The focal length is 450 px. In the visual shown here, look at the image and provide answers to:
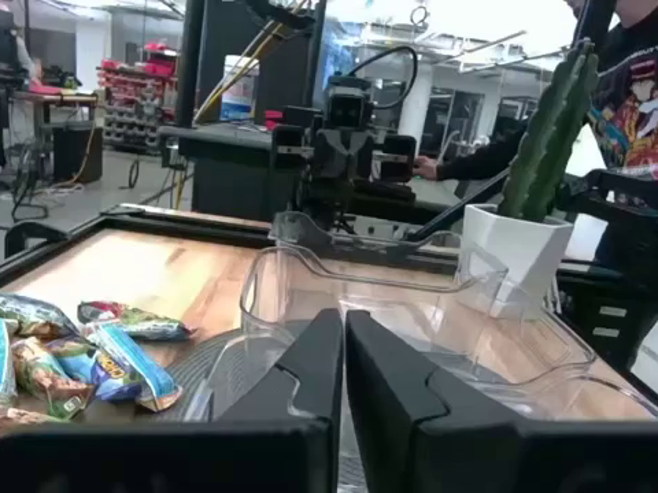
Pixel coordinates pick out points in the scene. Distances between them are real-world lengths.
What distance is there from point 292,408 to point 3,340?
1.505 feet

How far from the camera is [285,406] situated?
0.201 feet

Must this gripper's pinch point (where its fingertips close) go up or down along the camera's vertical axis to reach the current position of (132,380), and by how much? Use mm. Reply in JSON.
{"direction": "down", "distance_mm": 100}

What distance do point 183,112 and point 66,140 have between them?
2.33 metres

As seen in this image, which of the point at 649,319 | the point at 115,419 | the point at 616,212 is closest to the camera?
the point at 115,419

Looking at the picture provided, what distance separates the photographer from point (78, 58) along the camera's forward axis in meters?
3.95

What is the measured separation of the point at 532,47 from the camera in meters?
4.26

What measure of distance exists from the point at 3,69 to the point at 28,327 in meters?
3.85

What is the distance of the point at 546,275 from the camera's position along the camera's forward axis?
64.3cm

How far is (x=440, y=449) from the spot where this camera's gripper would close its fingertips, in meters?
0.06

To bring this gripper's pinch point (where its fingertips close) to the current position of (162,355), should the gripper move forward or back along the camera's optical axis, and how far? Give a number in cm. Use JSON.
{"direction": "forward", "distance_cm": 38.0}

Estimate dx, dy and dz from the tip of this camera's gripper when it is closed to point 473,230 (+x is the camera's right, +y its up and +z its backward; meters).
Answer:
(0.201, 0.042, -0.534)

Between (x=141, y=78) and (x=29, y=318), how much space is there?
436.1 centimetres

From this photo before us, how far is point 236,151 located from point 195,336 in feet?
3.46

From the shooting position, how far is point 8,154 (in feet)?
10.92

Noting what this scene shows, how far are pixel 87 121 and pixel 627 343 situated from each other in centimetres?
395.7

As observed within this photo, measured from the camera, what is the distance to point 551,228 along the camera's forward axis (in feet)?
1.96

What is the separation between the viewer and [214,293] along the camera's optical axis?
687mm

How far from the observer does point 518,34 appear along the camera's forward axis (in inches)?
166.42

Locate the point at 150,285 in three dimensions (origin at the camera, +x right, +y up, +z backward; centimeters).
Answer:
(-28.1, -6.1, -68.0)

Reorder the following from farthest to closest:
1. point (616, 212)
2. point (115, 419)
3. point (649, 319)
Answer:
1. point (649, 319)
2. point (616, 212)
3. point (115, 419)

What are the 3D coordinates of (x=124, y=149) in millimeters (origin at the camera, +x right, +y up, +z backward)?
(-2004, 945, -4223)

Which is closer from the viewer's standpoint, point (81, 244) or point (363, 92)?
point (363, 92)

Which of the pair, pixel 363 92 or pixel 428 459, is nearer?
pixel 428 459

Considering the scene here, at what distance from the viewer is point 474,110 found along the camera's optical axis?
4.45 m

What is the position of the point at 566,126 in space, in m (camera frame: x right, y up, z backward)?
(0.301, 0.152, -0.579)

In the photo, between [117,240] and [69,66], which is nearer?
[117,240]
